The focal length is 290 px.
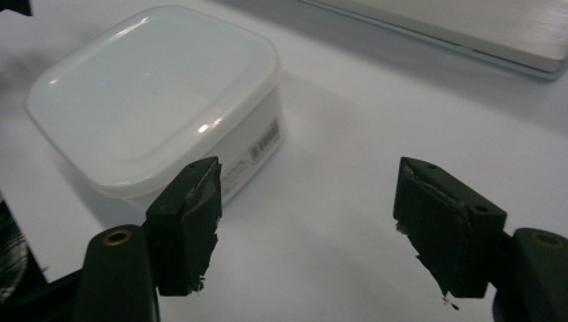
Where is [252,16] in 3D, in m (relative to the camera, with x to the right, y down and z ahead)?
(-0.031, -0.145, 0.293)

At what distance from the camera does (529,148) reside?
17.1cm

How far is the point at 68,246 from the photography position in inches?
7.13

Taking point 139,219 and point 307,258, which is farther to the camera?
point 139,219

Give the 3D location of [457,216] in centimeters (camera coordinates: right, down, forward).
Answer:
(4.1, 1.3, 6.8)

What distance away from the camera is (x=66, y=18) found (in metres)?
0.350

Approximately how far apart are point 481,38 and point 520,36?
24 millimetres

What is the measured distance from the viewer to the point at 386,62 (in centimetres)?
22.9

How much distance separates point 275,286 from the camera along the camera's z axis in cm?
15.1

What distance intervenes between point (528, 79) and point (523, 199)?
95 millimetres

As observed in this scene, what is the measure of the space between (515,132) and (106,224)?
0.865 ft

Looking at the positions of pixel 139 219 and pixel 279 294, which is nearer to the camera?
pixel 279 294

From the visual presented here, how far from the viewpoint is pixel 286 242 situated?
16.3 centimetres

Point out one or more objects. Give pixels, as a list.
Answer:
- container (154,101)

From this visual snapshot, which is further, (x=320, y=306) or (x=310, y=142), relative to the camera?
(x=310, y=142)

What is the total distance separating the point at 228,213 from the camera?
0.178 metres

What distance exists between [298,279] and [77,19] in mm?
394

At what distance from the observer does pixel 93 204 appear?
0.196 meters
